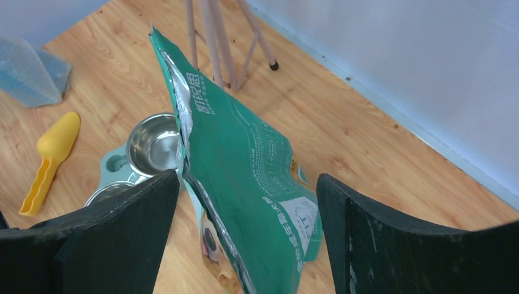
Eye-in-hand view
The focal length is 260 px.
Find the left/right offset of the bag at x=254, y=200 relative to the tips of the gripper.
Right: 4 mm

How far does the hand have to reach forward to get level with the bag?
Around 10 mm

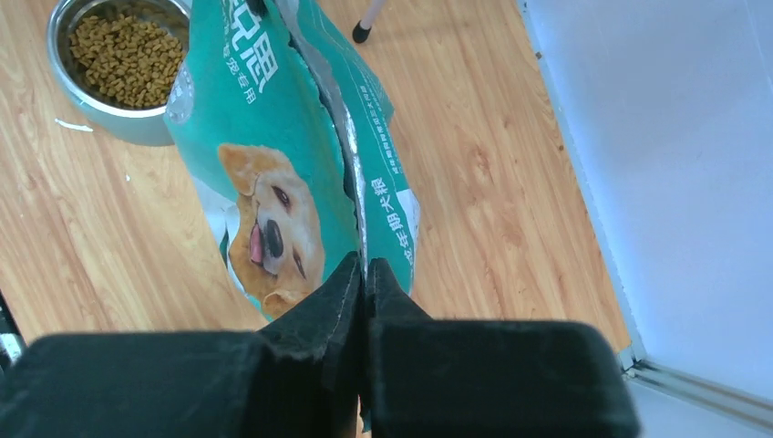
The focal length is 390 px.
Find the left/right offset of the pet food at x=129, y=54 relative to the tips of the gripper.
Left: 249 mm

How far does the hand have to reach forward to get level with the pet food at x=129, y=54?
Around 292 mm

